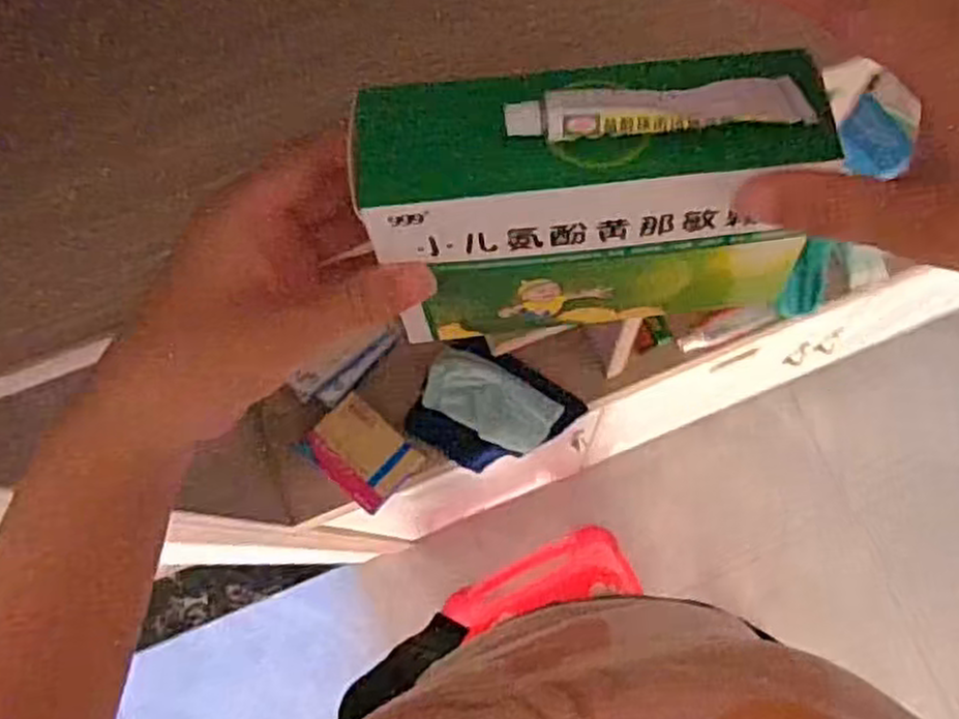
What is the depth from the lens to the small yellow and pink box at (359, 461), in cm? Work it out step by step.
Edge pixels: (324, 414), (401, 488)
True span across the view ≈ 12.0 cm
Span in the image = √((401 - 324)² + (488 - 414)²) = 107 px
Focal length ≈ 810 px
Depth = focal length · true span / span in the image = 810 · 12.0 / 107 = 90.8 cm
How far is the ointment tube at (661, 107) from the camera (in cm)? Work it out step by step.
Edge pixels: (504, 119), (808, 101)
True span across the view ≈ 9.4 cm
Span in the image = √((808 - 504)² + (119 - 101)²) = 305 px
Depth = focal length · true span / span in the image = 810 · 9.4 / 305 = 25.0 cm
